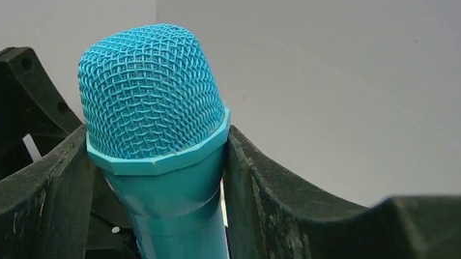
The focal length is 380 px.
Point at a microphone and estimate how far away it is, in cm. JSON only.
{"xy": [155, 110], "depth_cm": 10.5}
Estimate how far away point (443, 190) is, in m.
0.37
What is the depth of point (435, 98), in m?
0.34
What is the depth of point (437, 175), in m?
0.37
